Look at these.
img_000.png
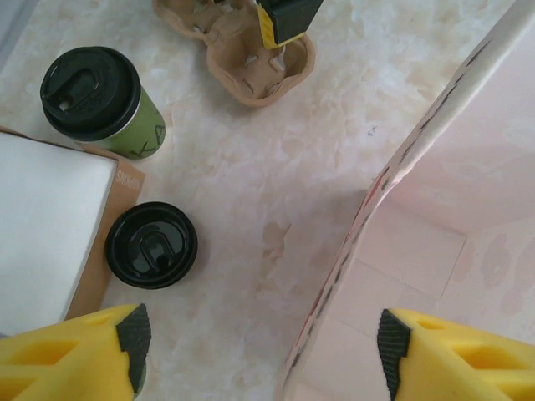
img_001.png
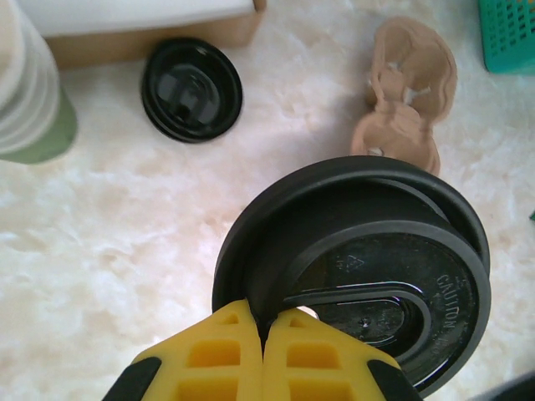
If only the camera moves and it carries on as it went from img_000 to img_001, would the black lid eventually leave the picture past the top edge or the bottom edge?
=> the top edge
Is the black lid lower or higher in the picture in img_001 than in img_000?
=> higher
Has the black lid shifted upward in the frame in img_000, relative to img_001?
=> no
